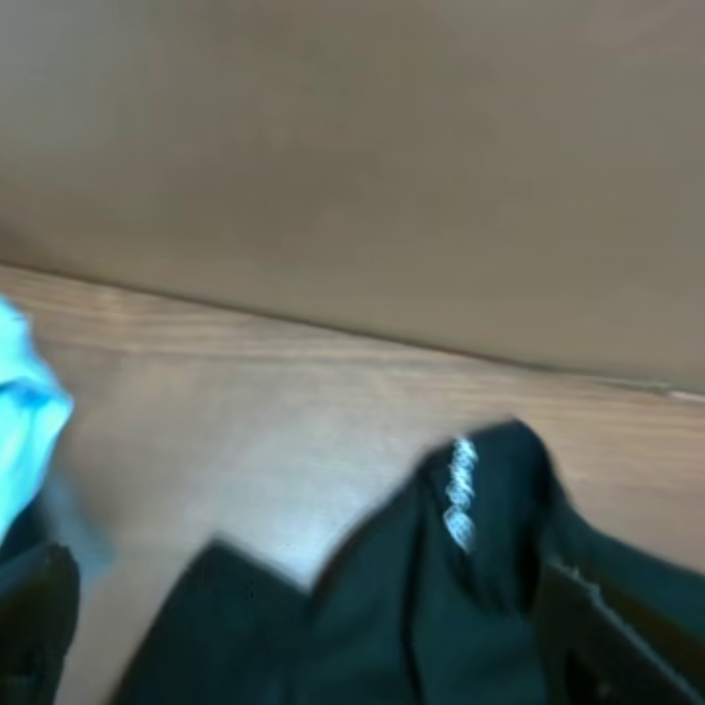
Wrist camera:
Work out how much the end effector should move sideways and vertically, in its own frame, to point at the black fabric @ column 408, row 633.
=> Right: 6.0 centimeters, down: 26.0 centimeters.
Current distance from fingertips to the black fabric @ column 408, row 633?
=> 33.9 centimeters.
